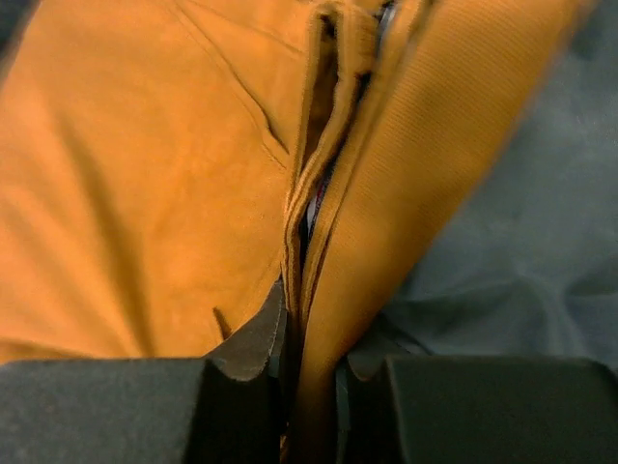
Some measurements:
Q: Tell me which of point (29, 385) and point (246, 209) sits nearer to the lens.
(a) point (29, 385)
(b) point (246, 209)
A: a
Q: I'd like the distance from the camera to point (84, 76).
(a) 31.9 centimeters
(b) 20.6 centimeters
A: b
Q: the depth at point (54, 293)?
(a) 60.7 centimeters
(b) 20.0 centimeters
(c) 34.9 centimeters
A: b
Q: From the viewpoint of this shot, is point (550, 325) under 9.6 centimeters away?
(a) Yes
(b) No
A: b
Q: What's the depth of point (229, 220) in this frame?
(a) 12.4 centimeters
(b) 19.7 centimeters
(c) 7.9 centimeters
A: b
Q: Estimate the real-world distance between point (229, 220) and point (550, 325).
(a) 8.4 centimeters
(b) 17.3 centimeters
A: b
